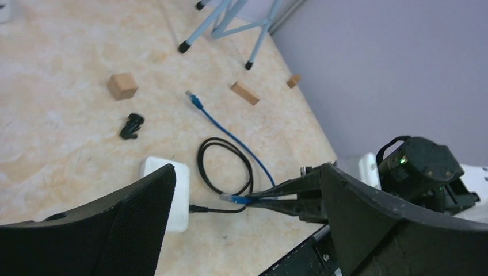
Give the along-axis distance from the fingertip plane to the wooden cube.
Roughly 22.1 centimetres
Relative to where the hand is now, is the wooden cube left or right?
Left
